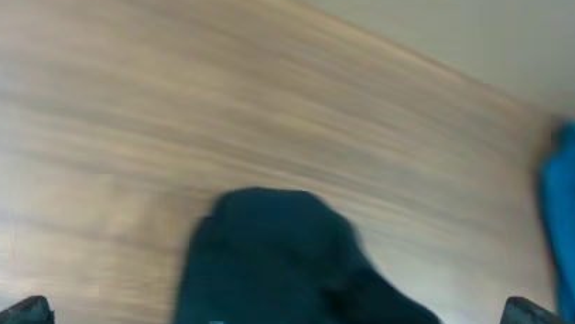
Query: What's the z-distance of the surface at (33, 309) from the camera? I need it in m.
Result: Depth: 0.088 m.
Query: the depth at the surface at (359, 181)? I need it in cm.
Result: That's 48.7 cm.
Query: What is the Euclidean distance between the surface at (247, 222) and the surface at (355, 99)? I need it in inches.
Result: It's about 9.7 in.
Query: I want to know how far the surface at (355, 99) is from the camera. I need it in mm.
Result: The camera is 534 mm from the surface at (355, 99).
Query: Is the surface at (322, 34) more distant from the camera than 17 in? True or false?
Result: True.
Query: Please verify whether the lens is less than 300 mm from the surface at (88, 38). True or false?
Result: False.
